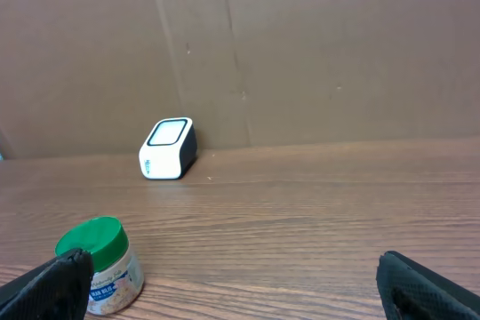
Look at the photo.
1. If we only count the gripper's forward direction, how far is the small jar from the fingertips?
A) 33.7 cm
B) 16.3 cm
B)
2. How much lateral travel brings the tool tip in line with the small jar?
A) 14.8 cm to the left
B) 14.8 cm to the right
A)
